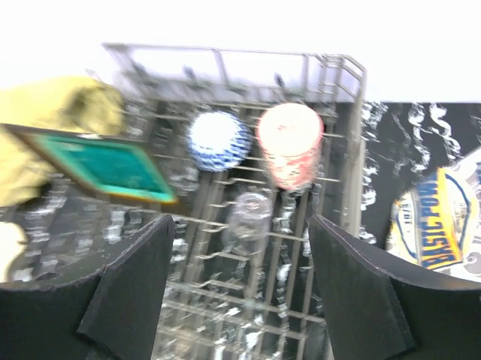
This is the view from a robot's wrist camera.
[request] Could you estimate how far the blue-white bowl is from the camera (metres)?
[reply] approx. 0.490 meters
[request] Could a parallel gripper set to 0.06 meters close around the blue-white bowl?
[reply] no
